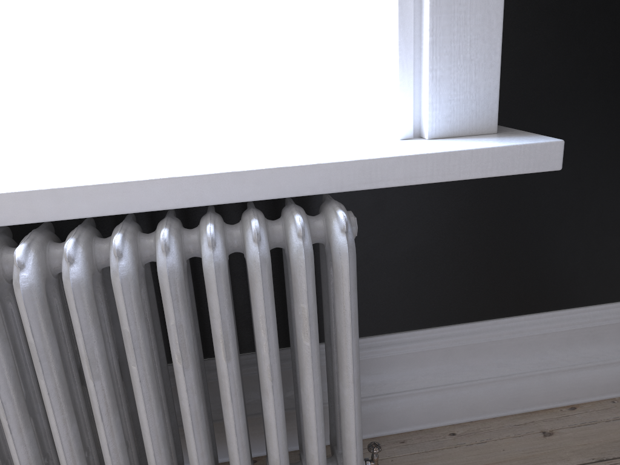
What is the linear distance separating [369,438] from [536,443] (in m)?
0.49

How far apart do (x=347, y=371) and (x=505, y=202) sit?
0.71 meters

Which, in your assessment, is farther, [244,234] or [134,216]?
[134,216]

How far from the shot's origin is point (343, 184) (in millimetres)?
1112

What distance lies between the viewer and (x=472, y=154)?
1.14 metres

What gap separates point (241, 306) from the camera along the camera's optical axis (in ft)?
4.87

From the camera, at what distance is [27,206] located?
1.02 m

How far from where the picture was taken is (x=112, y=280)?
3.33 ft

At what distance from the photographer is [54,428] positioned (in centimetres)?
108

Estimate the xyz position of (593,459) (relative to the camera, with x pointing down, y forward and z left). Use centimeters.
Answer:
(61, 151, -80)

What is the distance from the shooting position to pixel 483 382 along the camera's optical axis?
1665 mm

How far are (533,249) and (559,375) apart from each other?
0.44 m

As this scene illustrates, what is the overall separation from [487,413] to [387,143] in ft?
3.16

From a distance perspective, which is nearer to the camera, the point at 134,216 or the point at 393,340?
the point at 134,216

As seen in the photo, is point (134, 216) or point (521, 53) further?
point (521, 53)

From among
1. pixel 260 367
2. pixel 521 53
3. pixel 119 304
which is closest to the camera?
pixel 119 304

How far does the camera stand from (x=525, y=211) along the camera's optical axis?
60.4 inches

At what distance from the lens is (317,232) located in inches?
44.7

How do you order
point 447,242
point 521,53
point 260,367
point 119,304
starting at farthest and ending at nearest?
point 447,242
point 521,53
point 260,367
point 119,304

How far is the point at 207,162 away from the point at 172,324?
358 mm

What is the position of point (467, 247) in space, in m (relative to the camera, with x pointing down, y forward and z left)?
(0.01, 1.54, -0.45)

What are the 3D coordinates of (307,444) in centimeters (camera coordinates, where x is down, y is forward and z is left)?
(46, 122, 1)

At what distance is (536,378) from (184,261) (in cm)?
120
